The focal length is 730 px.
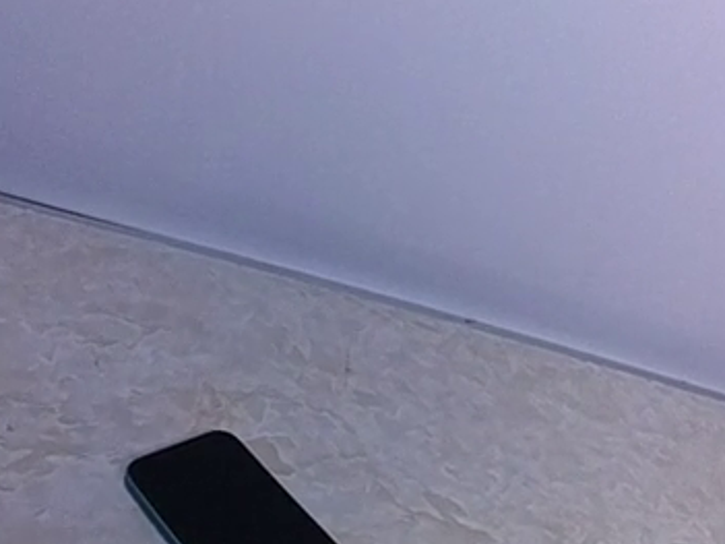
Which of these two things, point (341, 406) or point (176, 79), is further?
point (176, 79)

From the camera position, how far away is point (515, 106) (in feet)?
1.751

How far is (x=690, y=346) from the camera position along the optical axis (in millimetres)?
662

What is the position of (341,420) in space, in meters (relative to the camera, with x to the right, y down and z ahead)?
(-0.013, 0.090, 0.439)

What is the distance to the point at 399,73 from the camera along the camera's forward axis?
517 millimetres

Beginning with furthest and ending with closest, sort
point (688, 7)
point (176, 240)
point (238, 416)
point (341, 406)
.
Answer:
point (176, 240) > point (688, 7) > point (341, 406) > point (238, 416)

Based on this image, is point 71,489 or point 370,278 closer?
point 71,489

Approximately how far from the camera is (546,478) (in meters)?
0.459

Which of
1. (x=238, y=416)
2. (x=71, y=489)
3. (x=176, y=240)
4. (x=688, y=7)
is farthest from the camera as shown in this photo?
(x=176, y=240)

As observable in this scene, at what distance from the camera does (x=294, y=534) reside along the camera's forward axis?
0.342 metres

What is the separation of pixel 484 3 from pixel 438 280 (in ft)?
0.763

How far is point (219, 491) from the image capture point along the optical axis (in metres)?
0.350

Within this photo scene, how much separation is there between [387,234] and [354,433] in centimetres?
20.0

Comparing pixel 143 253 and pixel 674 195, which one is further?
pixel 674 195

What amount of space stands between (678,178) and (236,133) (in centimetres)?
35.8

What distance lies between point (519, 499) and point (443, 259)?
0.228m

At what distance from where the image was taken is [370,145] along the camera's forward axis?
0.545m

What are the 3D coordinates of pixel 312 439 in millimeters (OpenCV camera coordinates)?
(-29, 97, 416)

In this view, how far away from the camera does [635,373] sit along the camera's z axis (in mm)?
653

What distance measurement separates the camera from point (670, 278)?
0.620 m

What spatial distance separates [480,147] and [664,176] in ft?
0.523

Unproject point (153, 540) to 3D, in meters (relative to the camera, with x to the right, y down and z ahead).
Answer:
(-0.100, 0.124, 0.319)

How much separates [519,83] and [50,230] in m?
0.359
